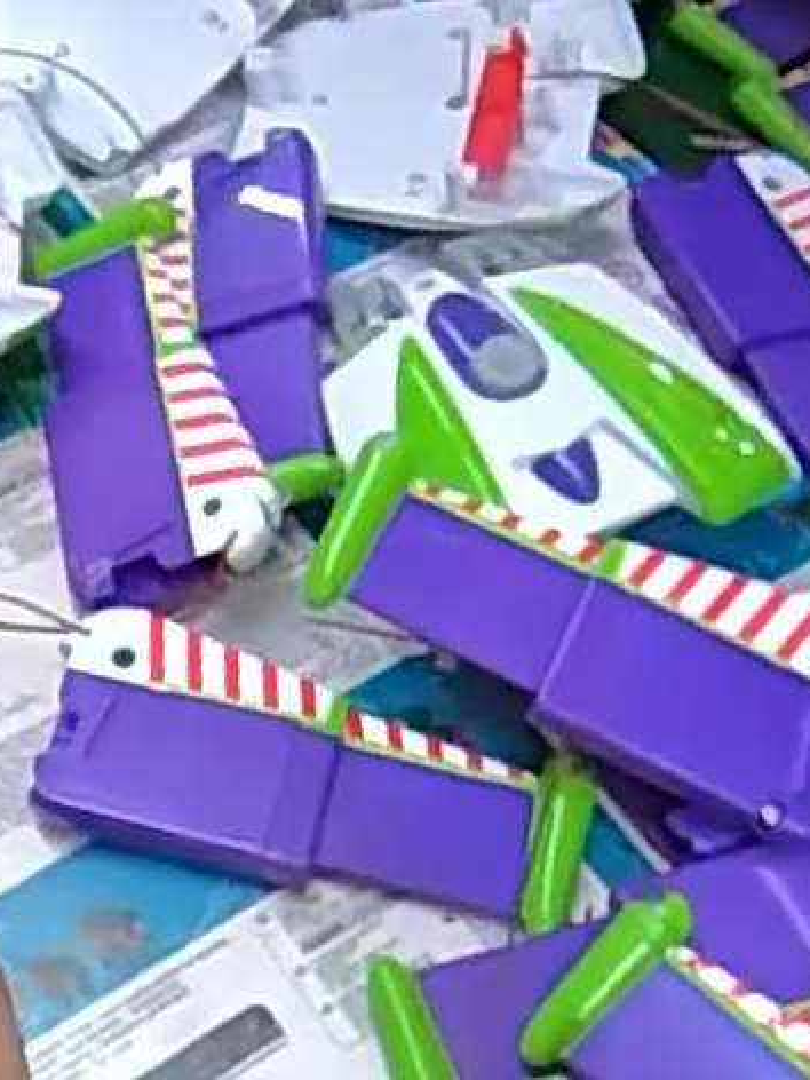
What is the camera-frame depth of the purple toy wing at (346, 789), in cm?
38.4
